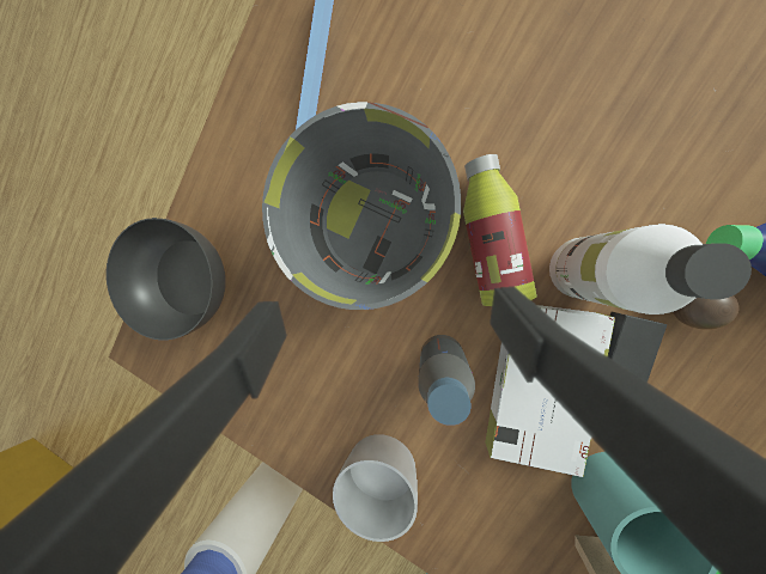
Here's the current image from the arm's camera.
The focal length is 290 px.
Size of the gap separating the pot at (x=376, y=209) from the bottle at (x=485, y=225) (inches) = 0.8
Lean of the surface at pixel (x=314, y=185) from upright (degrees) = 20
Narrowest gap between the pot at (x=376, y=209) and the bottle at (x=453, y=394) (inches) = 2.2
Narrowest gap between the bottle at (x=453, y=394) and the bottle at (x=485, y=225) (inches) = 1.9
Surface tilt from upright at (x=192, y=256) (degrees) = 90
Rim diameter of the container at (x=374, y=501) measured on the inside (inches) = 3.2
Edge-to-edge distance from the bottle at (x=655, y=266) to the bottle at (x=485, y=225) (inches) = 1.0
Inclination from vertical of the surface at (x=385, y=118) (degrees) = 6
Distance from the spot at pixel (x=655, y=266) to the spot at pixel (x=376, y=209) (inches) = 9.1
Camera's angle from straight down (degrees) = 10
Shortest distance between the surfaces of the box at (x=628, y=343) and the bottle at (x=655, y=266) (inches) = 0.8
